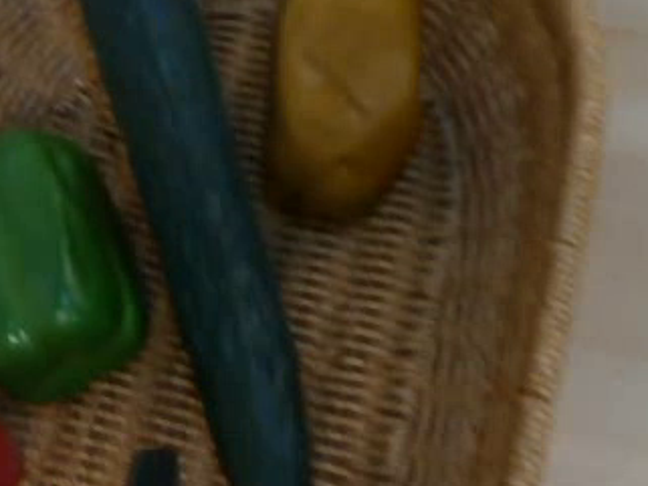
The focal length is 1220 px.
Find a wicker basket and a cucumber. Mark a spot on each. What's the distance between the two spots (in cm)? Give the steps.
Wicker basket: pixel (430, 307), depth ≈ 41.0 cm
Cucumber: pixel (144, 19), depth ≈ 39.7 cm
Offset across the image ≈ 13.4 cm
Depth offset = 41.0 - 39.7 = 1.3 cm
Total distance = sqrt(offset across the image^2 + depth offset^2) = sqrt(13.4^2 + 1.3^2) = 13.5 cm
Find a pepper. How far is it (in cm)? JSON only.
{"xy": [23, 253], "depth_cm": 39.6}
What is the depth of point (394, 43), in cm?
39.8
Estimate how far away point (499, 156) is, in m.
0.413
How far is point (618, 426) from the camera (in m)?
0.401
